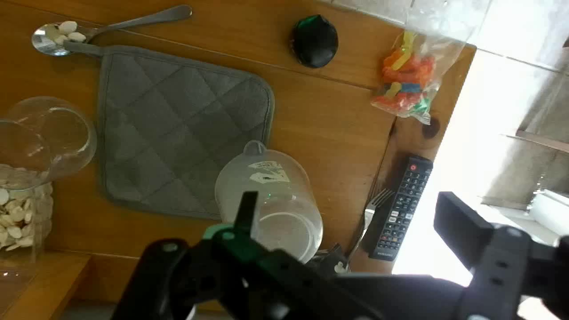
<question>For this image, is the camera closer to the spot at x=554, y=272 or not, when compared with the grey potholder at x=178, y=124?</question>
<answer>yes</answer>
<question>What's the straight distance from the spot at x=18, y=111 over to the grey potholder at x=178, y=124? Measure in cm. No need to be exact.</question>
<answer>Estimated: 18 centimetres.</answer>
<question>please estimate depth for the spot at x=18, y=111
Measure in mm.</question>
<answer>The spot at x=18, y=111 sits about 383 millimetres away.</answer>
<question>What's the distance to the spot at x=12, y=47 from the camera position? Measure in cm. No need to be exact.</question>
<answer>Around 37 centimetres.</answer>
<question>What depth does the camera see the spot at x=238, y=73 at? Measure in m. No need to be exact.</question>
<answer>It's roughly 0.40 metres from the lens.</answer>
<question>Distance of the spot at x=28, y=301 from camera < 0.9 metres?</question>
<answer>yes</answer>
